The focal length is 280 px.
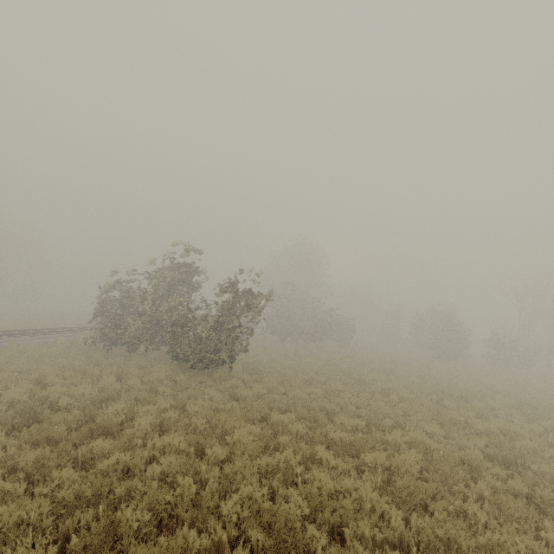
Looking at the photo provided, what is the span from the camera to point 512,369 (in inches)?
1096

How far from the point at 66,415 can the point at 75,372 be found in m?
5.48

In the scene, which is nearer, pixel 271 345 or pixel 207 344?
pixel 207 344

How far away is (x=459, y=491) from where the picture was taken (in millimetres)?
5918

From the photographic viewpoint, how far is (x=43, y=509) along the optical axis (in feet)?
12.8

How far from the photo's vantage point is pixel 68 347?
52.6 feet

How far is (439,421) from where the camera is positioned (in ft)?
33.2

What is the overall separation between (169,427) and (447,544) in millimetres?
6500

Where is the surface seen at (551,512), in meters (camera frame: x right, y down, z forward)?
(5.38, 4.60, 5.43)

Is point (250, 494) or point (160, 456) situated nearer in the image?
point (250, 494)

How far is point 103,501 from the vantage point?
4.54 metres

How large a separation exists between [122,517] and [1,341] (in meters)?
18.3

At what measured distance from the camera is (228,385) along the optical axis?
464 inches

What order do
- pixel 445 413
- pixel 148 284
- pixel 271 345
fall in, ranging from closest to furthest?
pixel 445 413 → pixel 148 284 → pixel 271 345

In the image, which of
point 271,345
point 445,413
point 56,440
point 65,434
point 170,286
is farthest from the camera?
point 271,345

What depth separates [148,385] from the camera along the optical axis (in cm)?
1082

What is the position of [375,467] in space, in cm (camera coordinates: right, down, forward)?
(234, 454, 659)

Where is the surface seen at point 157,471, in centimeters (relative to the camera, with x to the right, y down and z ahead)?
(-233, 380, 542)

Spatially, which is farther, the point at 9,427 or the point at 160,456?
the point at 9,427

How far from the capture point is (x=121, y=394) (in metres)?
9.76

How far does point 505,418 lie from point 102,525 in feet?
46.5
